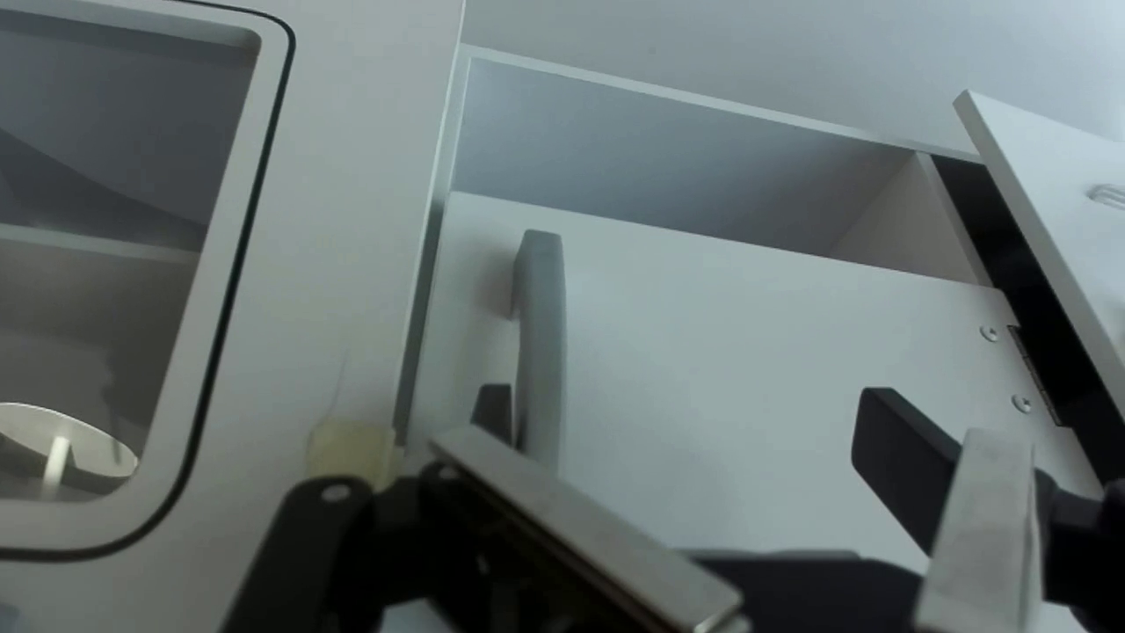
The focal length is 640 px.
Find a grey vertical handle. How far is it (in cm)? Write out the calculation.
Position in the image: (540, 343)
Opposite edges: (520, 350), (565, 350)
Apparent size = 565 - 520 = 45 px
Actual size: about 1.2 cm
Depth = focal length * actual size / apparent size = 640 * 1.2 / 45 = 17.1 cm
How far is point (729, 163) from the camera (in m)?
0.35
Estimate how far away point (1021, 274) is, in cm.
29.8
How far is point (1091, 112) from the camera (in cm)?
41.1
